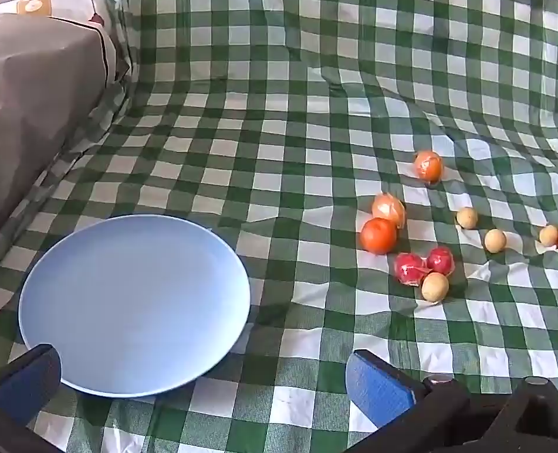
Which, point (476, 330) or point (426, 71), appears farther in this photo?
point (426, 71)

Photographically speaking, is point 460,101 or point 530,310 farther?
point 460,101

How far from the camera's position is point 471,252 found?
18.12 inches

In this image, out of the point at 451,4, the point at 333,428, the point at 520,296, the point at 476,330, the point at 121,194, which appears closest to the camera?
the point at 333,428

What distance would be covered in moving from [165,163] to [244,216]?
0.136 meters

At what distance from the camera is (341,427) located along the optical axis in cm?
30.4

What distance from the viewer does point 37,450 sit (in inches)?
2.20

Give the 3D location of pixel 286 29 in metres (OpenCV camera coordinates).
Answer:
(0.020, -0.300, 0.625)

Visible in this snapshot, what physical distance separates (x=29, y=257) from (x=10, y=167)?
0.326 feet

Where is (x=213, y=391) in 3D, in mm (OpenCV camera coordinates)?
(-48, 127, 318)

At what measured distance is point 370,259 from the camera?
442mm

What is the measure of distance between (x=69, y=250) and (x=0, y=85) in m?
0.203

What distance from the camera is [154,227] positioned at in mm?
418

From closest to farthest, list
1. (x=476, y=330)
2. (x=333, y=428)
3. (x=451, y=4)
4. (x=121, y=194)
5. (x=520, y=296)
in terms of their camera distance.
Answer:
(x=333, y=428), (x=476, y=330), (x=520, y=296), (x=121, y=194), (x=451, y=4)

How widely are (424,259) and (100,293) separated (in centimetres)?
32.6

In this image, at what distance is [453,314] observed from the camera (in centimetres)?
39.3

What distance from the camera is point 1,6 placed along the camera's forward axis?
1.846ft

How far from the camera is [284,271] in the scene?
1.374 ft

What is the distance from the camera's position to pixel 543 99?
63.8 centimetres

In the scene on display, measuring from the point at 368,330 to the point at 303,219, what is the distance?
15.4 cm

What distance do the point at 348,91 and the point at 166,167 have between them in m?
0.292

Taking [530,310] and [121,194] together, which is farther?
[121,194]

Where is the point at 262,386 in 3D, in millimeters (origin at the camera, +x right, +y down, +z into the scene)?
(-10, 124, 325)
